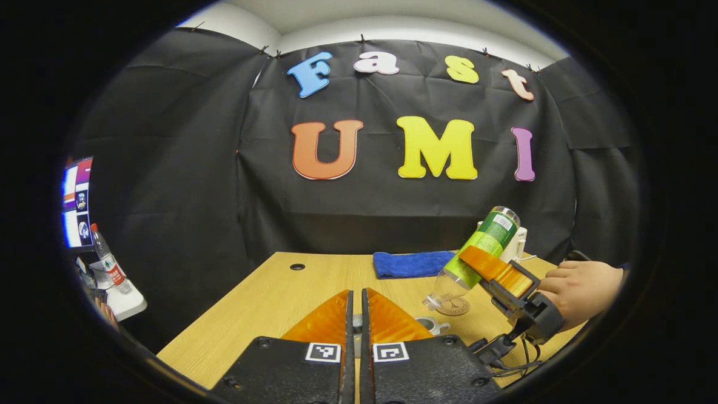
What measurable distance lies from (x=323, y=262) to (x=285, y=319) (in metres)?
0.346

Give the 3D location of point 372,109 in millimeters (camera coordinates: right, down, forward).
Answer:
(59, -464, 765)

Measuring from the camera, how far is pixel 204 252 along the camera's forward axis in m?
0.562

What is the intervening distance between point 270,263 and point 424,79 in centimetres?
113.1

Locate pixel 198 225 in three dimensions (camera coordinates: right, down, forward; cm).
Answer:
(-62.0, 9.2, 55.5)

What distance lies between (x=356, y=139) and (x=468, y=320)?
0.790 meters

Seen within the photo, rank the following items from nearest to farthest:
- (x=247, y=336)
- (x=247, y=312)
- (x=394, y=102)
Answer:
1. (x=247, y=336)
2. (x=247, y=312)
3. (x=394, y=102)

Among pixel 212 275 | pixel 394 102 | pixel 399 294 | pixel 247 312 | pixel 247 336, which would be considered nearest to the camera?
pixel 247 336

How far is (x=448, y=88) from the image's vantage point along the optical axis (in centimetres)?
70.6

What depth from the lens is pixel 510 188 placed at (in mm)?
664

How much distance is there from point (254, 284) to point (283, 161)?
1.892 ft

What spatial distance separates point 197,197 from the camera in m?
0.560

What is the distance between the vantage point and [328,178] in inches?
30.07

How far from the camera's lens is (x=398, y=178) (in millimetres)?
738

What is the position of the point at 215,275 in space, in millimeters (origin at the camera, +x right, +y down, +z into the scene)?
(-596, 335, 586)

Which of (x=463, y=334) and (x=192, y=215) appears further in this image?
(x=192, y=215)

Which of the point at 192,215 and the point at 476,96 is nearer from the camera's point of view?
the point at 192,215

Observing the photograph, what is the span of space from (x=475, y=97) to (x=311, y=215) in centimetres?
99.8

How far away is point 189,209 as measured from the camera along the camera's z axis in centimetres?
52.1

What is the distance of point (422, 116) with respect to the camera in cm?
72.6

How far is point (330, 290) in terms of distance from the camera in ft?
1.518

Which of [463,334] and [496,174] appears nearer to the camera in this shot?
[463,334]

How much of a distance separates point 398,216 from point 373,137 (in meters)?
0.379
